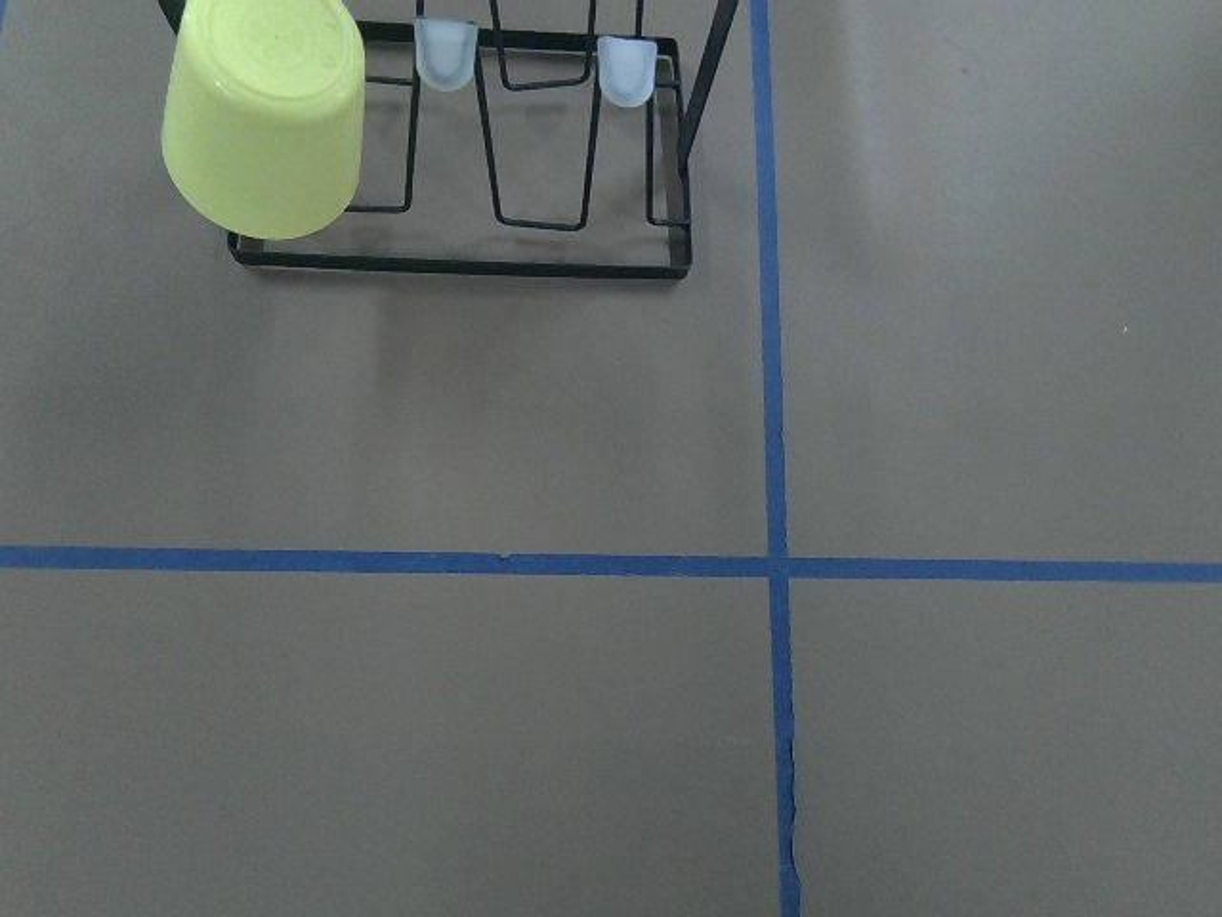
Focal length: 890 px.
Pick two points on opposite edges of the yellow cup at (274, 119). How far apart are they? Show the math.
Physical size: about 7.2 cm
Opposite edges: (165, 119), (361, 119)
Size in pixels = 361 - 165 = 196 px
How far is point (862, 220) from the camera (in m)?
0.48
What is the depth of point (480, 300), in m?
0.45
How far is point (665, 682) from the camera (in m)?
0.42
